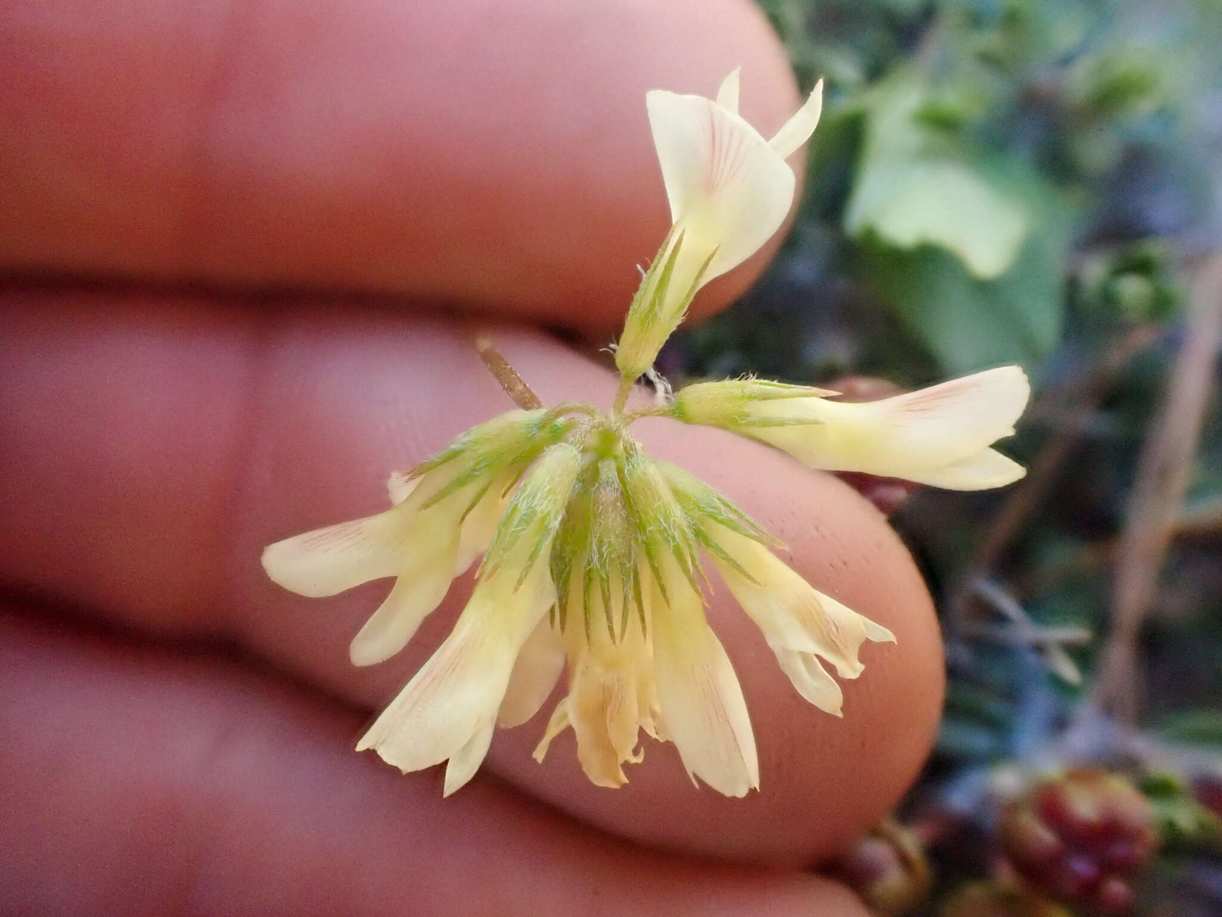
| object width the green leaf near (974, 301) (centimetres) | 1.1 |
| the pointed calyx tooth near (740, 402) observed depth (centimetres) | 5.6 |
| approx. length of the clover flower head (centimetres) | 3.0 |
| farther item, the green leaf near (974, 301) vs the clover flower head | green leaf |
